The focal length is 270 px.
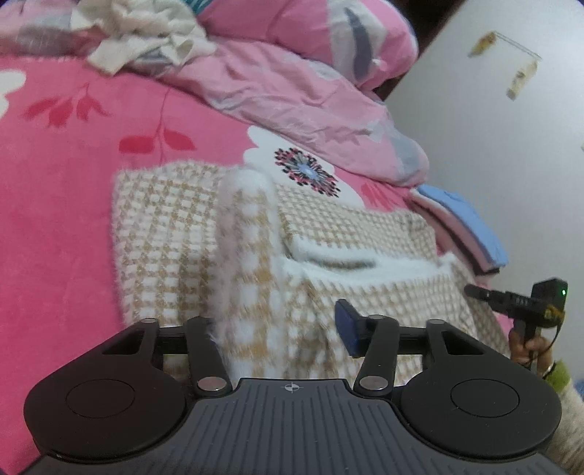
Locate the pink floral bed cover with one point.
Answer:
[55, 227]

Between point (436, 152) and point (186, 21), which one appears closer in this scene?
point (186, 21)

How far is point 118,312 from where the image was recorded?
14.4cm

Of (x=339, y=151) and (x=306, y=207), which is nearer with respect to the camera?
(x=306, y=207)

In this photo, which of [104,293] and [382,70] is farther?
[382,70]

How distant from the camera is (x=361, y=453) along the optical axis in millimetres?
39

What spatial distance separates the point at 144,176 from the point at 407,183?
0.73m

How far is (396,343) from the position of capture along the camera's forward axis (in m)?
0.08

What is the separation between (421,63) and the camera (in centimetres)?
160.4

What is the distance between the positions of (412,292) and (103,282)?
268 mm

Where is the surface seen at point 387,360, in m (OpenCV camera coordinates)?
(0.028, 0.036, 0.072)

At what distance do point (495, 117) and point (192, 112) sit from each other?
66.24 inches

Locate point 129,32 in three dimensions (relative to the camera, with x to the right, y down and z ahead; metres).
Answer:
(-0.302, -0.384, 0.323)

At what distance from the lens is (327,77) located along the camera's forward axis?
1.965 feet

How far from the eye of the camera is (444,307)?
28.6 centimetres

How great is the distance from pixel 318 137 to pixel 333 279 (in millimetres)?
404

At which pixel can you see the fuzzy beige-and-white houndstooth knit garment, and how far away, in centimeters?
(175,234), 18.4 centimeters

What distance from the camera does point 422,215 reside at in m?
0.66

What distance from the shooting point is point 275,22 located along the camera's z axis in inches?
19.77
